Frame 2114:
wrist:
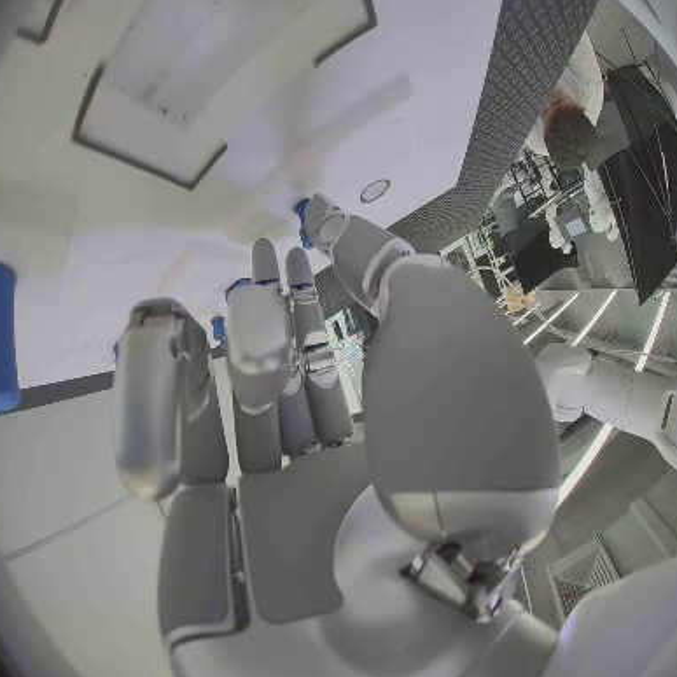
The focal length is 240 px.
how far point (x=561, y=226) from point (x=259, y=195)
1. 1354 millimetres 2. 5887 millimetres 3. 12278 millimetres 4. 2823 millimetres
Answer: 4
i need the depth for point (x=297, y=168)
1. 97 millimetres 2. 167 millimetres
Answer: 1
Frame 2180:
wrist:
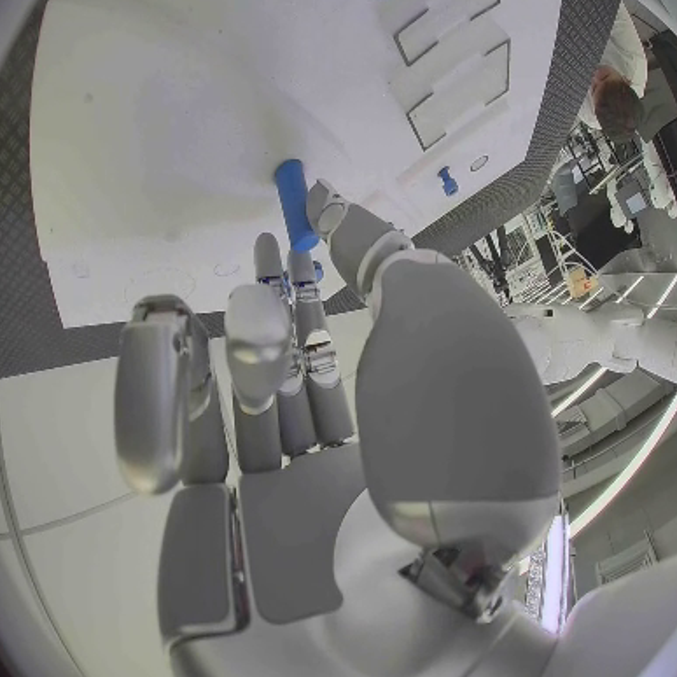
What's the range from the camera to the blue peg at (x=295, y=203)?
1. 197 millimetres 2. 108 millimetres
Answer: 2
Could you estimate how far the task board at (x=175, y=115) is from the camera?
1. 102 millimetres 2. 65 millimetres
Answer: 2
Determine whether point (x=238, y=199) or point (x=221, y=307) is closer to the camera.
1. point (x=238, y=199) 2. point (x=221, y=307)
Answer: 1
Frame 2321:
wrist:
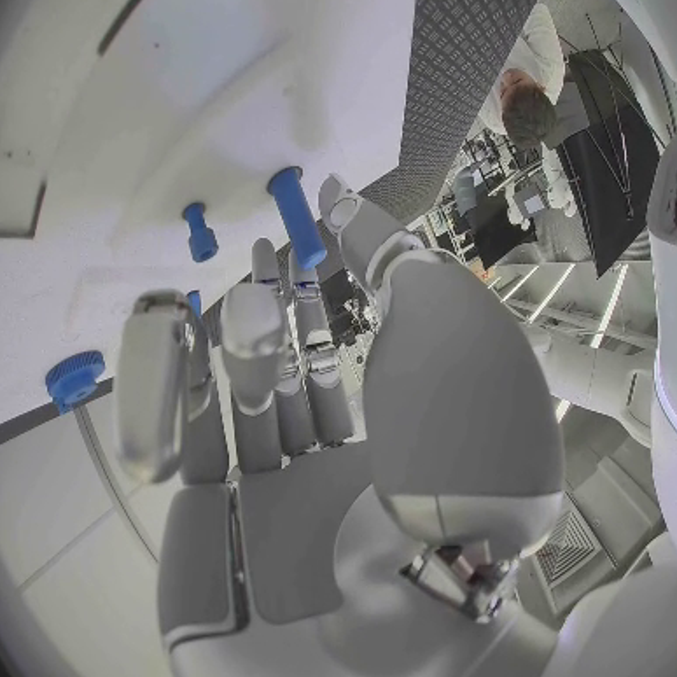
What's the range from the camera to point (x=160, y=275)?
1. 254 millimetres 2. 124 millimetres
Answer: 2
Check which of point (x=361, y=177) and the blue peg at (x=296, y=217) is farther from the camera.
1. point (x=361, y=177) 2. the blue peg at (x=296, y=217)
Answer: 1
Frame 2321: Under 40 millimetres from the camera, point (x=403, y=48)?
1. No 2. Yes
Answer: 1
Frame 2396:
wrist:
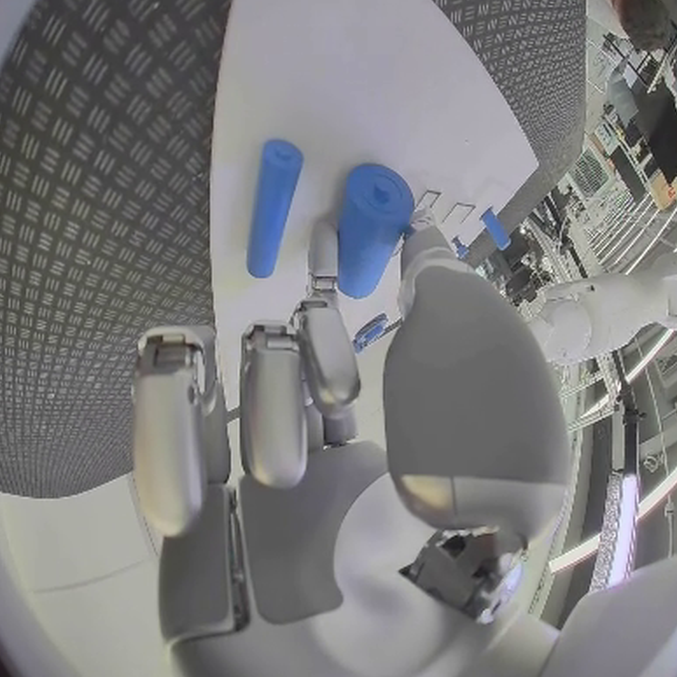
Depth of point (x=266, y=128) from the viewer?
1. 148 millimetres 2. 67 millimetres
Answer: 2
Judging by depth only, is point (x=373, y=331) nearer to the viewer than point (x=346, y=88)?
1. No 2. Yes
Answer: 1
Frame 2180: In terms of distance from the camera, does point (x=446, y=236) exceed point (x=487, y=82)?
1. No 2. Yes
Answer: 2
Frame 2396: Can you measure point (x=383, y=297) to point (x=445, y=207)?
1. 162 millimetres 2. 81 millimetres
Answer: 1
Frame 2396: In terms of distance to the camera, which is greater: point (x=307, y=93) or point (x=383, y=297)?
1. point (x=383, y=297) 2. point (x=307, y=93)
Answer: 1
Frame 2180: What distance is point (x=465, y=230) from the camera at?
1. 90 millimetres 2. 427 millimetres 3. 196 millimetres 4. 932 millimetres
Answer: 2
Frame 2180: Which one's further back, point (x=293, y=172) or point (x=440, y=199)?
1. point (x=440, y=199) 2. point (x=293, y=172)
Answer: 1
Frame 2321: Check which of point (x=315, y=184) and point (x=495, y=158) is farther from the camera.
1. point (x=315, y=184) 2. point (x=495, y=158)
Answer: 2
